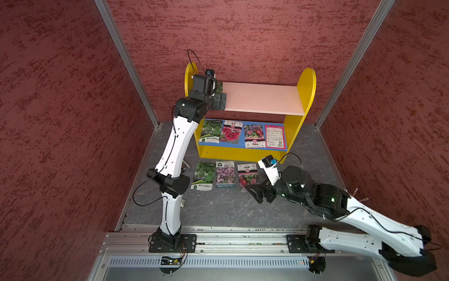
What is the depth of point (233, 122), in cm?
103.6
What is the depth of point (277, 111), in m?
0.718
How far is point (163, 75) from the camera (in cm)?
97.8
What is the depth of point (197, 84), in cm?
53.0
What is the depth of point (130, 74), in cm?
94.7
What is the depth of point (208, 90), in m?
0.554
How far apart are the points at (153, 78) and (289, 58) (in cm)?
77.1
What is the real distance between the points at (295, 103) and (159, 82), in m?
0.784
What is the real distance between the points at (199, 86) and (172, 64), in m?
0.516
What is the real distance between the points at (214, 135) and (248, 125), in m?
0.222
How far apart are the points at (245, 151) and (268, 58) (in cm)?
54.2
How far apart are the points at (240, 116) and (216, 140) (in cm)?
36.6
